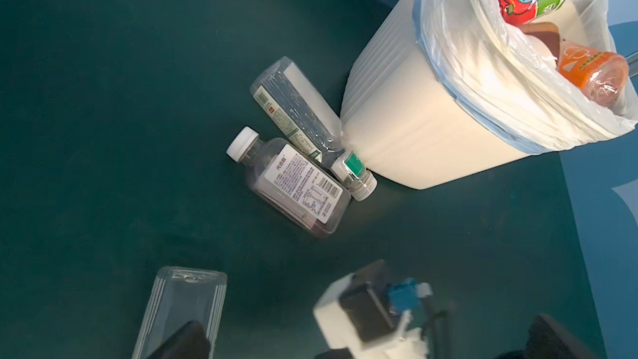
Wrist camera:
The depth of the white-capped bottle at pixel (x=286, y=178) is 0.38 metres.
From the hand's current position, the white-capped bottle at pixel (x=286, y=178) is to the left.
